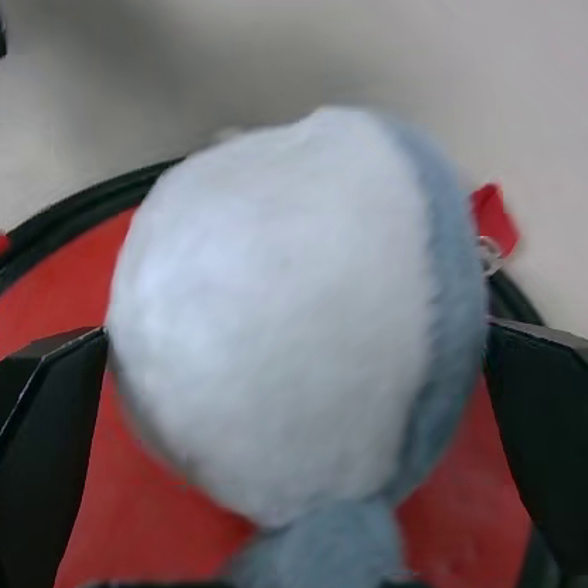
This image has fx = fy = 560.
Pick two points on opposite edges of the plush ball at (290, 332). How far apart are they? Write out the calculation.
True size ≈ 6.7 cm
Edge pixels: (220, 503), (382, 114)
Size in pixels = √((382 − 220)² + (503 − 114)²) = 421 px
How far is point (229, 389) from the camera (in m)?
0.08
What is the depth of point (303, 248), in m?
0.08
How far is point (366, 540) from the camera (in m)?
0.07
